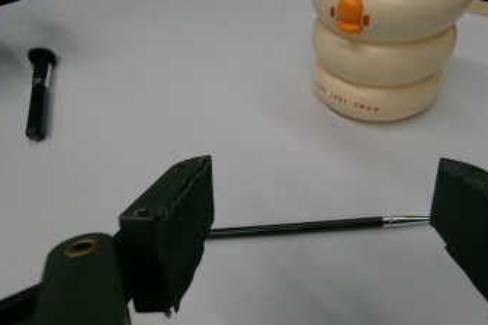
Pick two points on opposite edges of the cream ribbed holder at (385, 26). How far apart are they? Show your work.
True size ≈ 9.3 cm
Edge pixels: (314, 49), (453, 49)
Size in pixels = 453 - 314 = 139 px
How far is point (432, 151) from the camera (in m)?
0.216
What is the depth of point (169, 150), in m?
0.237
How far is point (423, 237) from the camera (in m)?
0.173
